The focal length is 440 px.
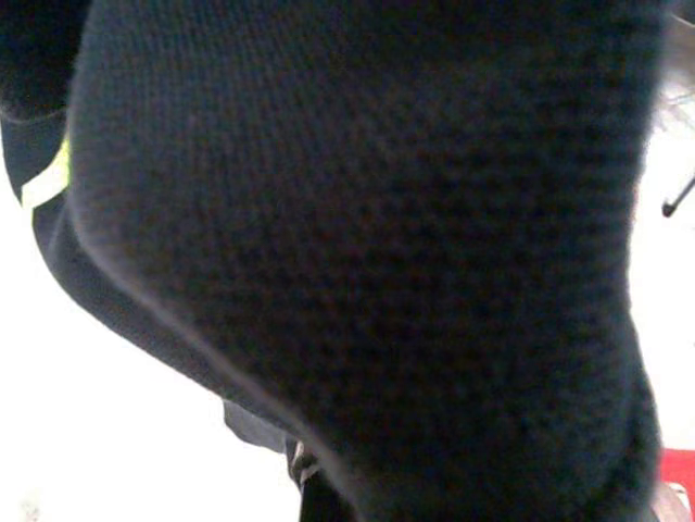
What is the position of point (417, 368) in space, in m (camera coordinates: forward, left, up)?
(0.065, -0.010, -0.016)

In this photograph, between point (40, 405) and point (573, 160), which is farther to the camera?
point (40, 405)

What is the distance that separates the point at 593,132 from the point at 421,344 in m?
0.039

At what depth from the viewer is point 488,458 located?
0.063 meters

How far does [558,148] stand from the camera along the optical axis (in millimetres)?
63

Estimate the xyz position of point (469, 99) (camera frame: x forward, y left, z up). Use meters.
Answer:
(0.065, -0.018, 0.023)

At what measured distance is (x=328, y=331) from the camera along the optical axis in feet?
0.217

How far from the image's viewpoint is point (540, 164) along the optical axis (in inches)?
2.48

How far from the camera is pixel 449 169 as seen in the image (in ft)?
0.211

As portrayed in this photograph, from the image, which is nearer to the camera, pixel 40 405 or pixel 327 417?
pixel 327 417

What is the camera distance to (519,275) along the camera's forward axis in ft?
0.209

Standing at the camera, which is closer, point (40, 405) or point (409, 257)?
point (409, 257)

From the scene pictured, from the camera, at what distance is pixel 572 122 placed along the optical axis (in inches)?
2.47

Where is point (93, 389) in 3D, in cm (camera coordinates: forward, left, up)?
(58.7, 34.3, -17.9)

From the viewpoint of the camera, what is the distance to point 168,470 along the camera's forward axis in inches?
23.05

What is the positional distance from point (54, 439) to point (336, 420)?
25.60 inches

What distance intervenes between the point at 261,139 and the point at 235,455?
64.3 centimetres

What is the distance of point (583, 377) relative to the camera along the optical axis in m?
0.065

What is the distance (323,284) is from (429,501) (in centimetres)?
3.6

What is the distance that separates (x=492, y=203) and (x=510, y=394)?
0.028 metres

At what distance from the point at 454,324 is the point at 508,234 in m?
0.015
